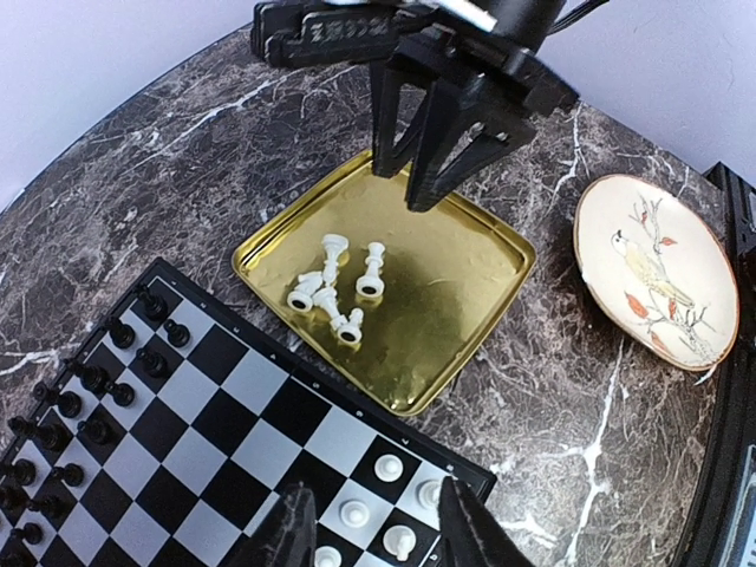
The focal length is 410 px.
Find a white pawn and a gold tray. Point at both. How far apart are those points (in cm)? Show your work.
White pawn: pixel (371, 286), depth ≈ 27.9 cm
Gold tray: pixel (457, 265), depth ≈ 30.4 cm
Difference in the image plane ≈ 6.8 cm
Depth difference = 30.4 - 27.9 = 2.5 cm
Total distance = √(difference in the image plane² + depth difference²) = √(6.8² + 2.5²) = 7.2 cm
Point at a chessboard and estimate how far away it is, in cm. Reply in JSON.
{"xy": [156, 451], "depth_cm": 21.3}
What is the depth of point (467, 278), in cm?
29.9
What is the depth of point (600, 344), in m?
0.28
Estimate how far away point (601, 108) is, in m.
0.49
